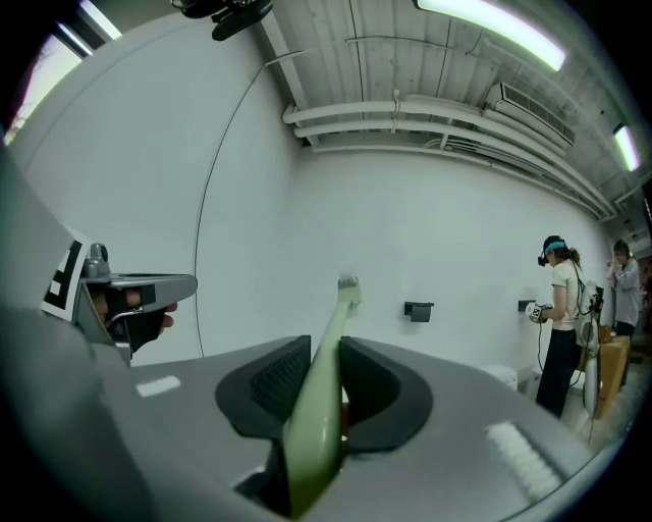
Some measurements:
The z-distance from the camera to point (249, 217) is 37.9 in.
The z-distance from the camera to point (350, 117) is 50.0 in.
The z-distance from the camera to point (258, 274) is 42.8 in.
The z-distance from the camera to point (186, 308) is 22.0 in.
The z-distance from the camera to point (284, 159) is 51.7 in.
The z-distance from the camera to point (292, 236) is 52.7 in.
